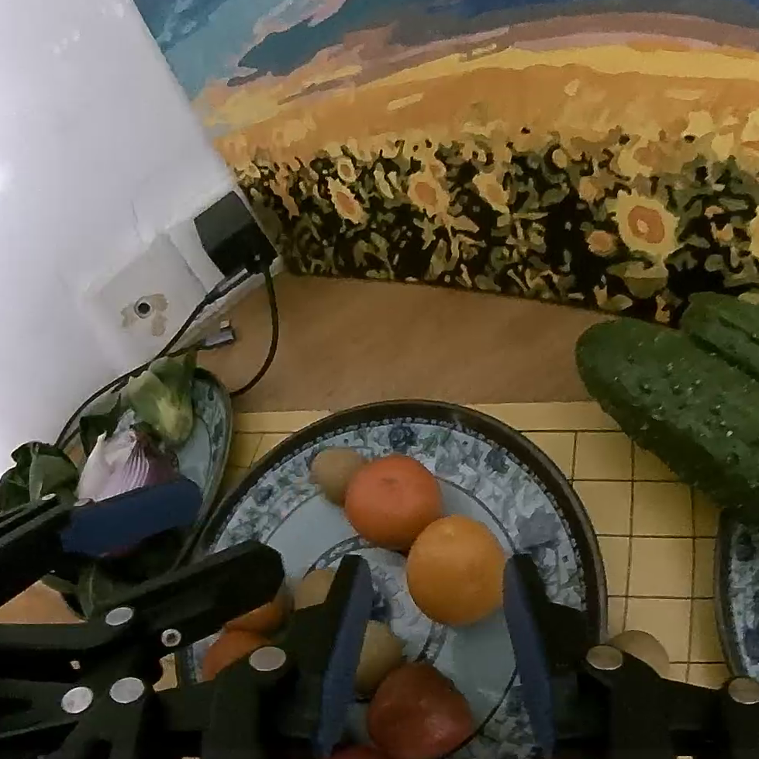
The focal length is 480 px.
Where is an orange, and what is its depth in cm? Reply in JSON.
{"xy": [457, 569], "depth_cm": 14.0}
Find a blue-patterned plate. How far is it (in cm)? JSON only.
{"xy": [540, 484], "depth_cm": 16.6}
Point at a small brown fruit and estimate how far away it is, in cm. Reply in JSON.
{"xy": [641, 643], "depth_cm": 11.9}
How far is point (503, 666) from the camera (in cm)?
14.5
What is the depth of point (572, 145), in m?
0.159
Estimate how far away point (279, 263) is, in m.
0.356
